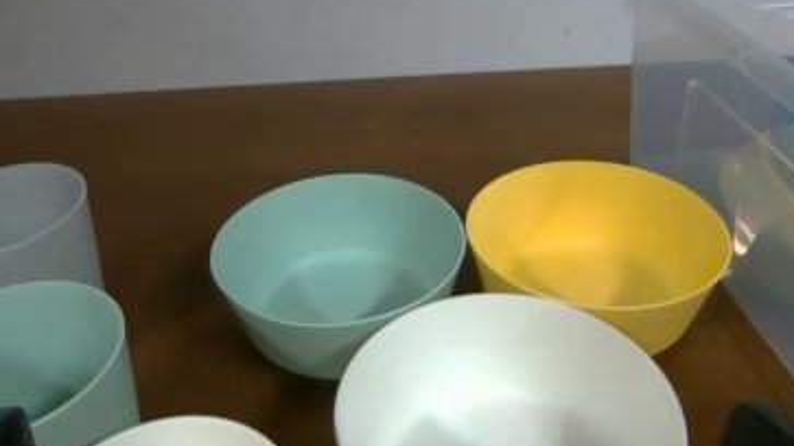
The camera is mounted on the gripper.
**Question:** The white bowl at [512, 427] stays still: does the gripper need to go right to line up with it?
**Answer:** Yes

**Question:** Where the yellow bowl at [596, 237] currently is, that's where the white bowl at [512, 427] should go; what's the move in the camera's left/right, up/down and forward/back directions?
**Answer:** Right: 0.064 meters, up: 0.069 meters, forward: 0.108 meters

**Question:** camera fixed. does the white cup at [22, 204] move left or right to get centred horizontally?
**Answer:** Right

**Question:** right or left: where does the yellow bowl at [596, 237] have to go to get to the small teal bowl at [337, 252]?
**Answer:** Left

